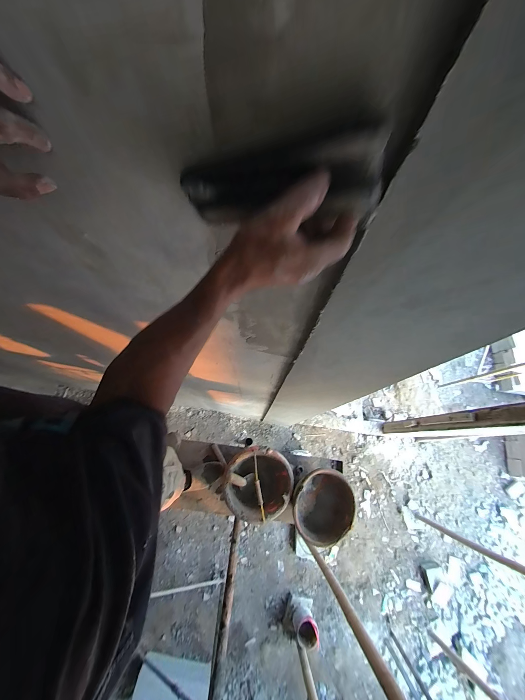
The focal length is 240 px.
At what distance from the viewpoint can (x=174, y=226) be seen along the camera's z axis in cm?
33.5

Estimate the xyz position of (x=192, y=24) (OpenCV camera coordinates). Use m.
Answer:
(-0.049, -0.230, 0.169)

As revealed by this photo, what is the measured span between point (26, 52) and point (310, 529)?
1.43 metres

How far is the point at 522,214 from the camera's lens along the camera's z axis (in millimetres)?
234

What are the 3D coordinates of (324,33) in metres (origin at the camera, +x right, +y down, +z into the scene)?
(0.042, -0.214, 0.162)

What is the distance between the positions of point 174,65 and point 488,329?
54.7cm

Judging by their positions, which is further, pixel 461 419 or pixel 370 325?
pixel 461 419

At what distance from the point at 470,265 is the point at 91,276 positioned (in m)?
0.66

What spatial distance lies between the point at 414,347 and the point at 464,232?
0.30 m

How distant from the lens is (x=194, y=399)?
2.74 metres

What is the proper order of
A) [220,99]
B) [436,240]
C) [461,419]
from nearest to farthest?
1. [220,99]
2. [436,240]
3. [461,419]

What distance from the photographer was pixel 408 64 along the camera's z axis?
162mm

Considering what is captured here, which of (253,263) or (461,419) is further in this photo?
(461,419)

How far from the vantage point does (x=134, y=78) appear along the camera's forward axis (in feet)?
0.67

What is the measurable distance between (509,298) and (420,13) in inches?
13.46

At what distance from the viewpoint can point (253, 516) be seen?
100.6 cm

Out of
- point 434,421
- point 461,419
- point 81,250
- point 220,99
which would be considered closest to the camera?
point 220,99

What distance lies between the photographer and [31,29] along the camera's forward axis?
189 mm

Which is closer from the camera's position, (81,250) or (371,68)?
(371,68)

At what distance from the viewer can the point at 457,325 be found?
0.42m

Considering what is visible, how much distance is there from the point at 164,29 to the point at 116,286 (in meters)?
0.44

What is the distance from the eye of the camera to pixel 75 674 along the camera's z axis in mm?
136

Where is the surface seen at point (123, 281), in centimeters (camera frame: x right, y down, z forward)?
(-29.1, -14.3, 50.0)
